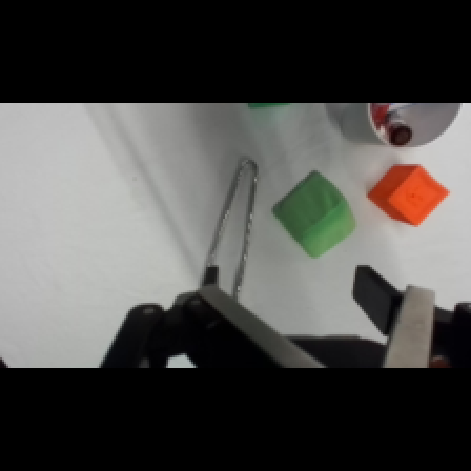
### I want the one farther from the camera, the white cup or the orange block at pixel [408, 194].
the orange block

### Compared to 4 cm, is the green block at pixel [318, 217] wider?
yes

